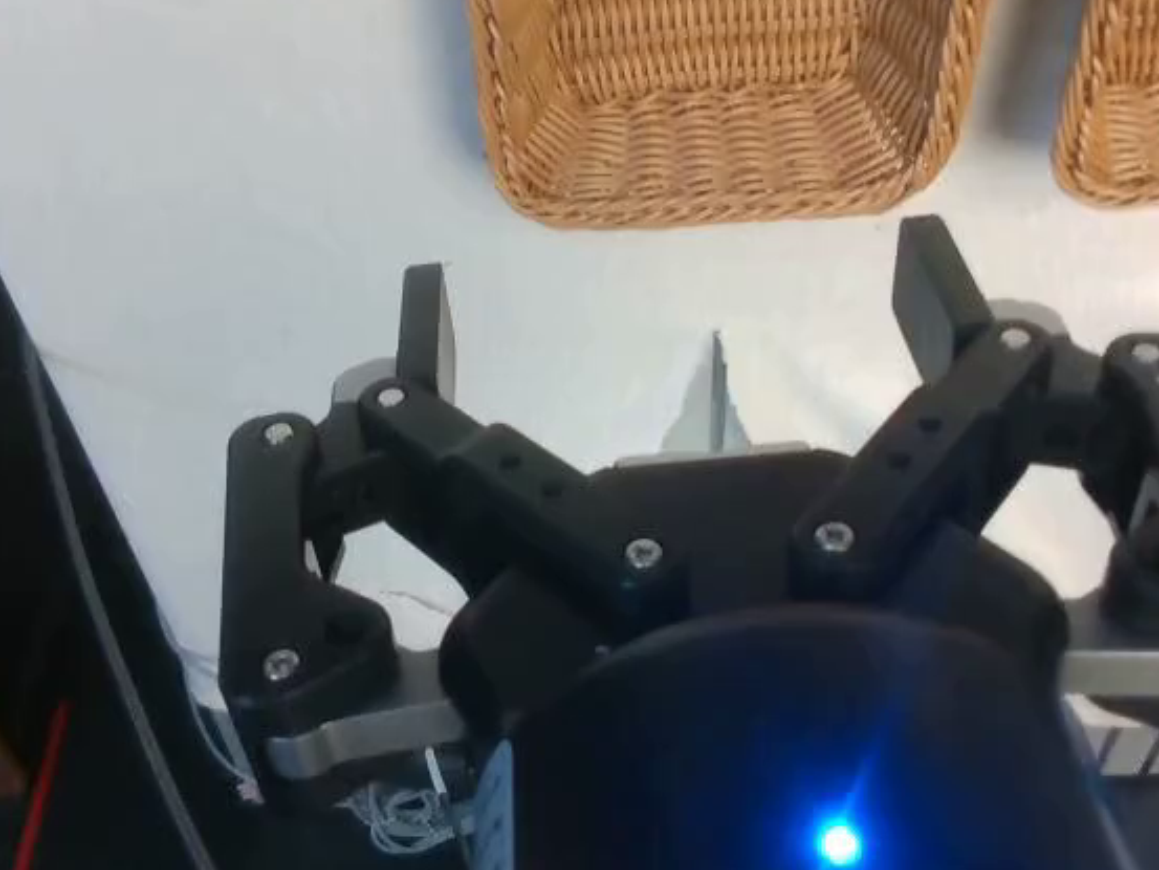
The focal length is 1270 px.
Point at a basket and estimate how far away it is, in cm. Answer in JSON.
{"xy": [722, 68], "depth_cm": 57.0}
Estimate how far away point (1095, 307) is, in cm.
68.4
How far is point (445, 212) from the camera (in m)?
0.644
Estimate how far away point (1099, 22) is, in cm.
49.6
